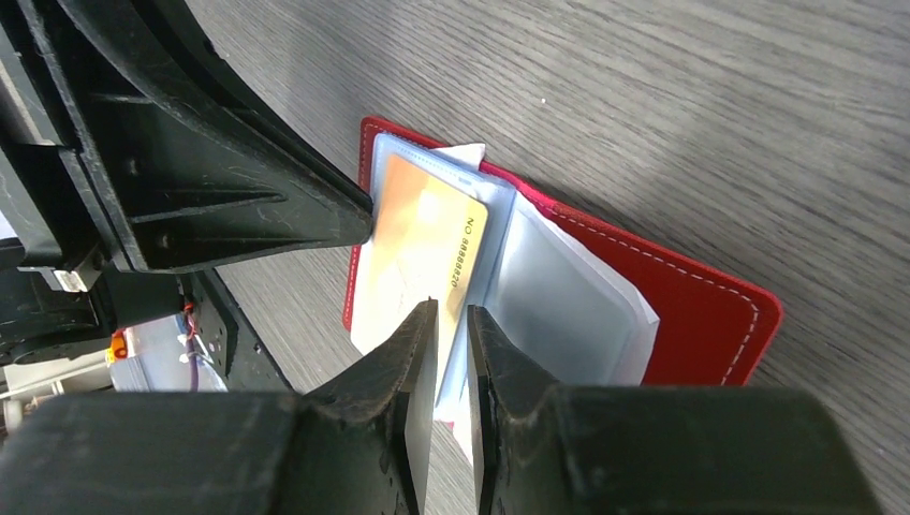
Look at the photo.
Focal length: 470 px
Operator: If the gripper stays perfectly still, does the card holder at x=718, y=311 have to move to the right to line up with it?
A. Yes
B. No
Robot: B.
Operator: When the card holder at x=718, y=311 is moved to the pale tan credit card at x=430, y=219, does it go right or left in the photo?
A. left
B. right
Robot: A.
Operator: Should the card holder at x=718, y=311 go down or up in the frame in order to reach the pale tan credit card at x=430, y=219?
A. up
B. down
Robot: A.
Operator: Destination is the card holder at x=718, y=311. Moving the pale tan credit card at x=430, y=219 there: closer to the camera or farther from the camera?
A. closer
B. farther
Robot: A.
